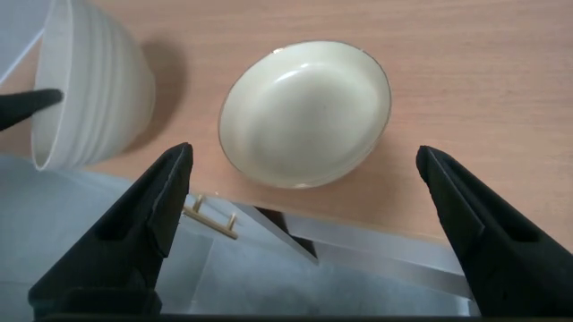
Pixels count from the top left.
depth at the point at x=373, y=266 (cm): 78
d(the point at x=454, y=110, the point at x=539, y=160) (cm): 7
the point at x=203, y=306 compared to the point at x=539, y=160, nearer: point at x=539, y=160
